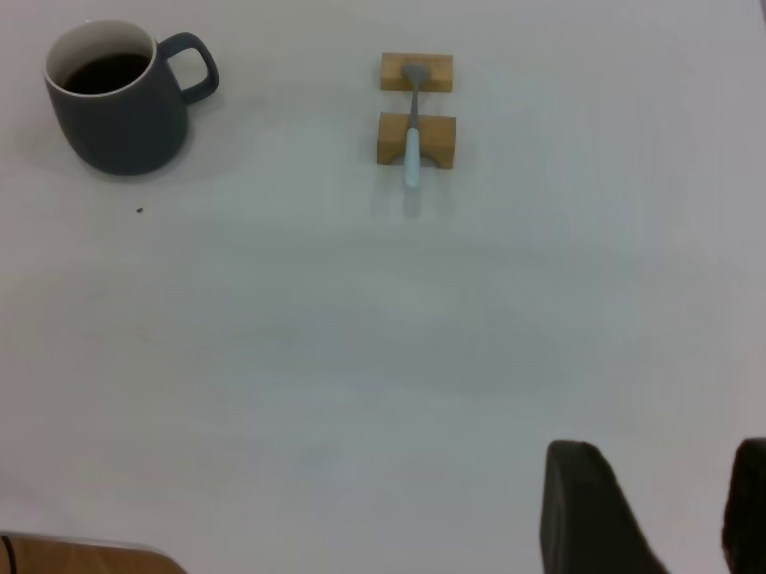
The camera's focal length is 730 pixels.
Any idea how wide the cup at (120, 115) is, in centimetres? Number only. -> 10.6
